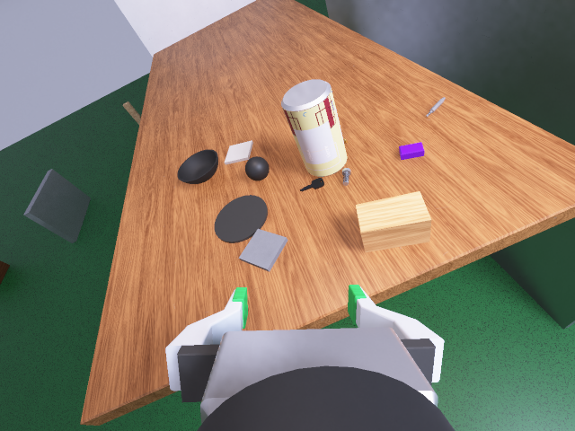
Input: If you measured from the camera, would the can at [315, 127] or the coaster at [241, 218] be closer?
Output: The can.
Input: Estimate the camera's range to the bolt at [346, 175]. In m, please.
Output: 0.395m.
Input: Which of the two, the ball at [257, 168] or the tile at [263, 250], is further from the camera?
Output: The ball.
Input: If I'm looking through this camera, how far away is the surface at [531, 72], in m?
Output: 0.564m.
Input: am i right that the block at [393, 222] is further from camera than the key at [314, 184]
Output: No.
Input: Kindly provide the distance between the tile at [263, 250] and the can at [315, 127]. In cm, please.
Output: 17.2cm.
